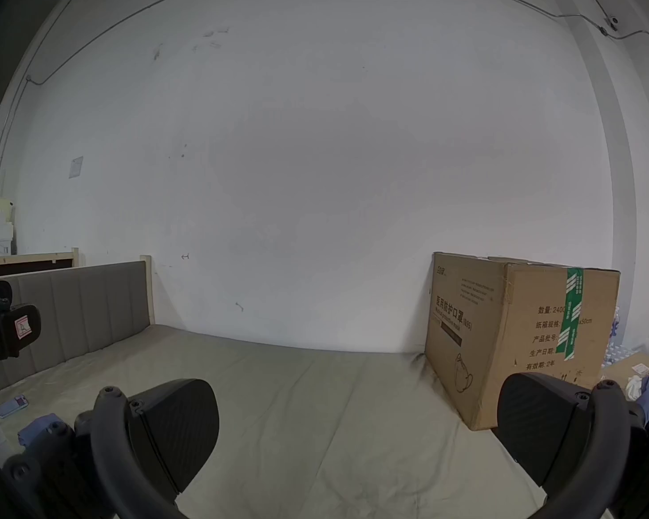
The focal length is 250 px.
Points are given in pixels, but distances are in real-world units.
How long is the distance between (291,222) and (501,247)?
1.042m

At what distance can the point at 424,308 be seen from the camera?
3.662 ft

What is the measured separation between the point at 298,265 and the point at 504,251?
1025 millimetres

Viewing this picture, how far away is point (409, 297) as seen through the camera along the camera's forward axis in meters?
1.122

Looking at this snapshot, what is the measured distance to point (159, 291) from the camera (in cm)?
126.3

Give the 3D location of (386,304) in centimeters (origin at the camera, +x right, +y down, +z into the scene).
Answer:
(28.5, 21.2, 113.5)

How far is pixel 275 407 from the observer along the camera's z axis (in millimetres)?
686

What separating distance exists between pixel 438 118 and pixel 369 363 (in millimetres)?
1215

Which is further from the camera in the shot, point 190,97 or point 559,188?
point 190,97

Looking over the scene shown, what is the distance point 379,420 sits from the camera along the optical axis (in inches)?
24.86

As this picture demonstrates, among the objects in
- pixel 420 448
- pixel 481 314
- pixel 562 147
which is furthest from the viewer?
pixel 562 147

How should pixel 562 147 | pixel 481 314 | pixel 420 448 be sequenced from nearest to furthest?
pixel 420 448
pixel 481 314
pixel 562 147

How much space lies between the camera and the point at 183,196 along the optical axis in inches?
47.72

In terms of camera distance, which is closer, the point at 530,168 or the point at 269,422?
the point at 269,422

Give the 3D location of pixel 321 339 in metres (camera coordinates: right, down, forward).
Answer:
(-0.020, 0.385, 1.176)

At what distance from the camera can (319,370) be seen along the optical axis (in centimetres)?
94.1

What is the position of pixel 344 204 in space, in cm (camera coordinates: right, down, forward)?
(8.9, -24.8, 112.5)

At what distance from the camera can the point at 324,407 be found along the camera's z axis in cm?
70.0

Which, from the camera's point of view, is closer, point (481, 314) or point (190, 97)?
point (481, 314)

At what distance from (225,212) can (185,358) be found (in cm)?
69.8

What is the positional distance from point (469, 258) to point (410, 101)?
0.868m

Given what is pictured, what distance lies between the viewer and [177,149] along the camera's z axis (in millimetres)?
1202

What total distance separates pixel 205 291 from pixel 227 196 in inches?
19.62
